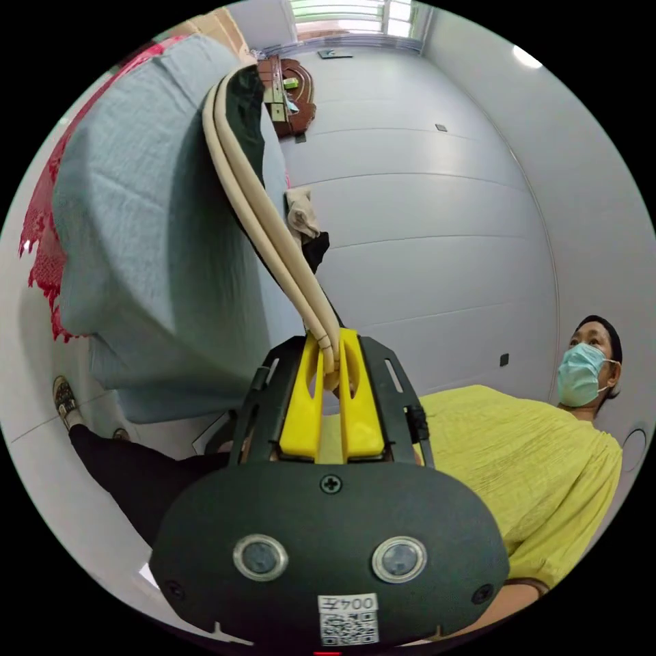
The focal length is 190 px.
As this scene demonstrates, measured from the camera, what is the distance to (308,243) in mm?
1108
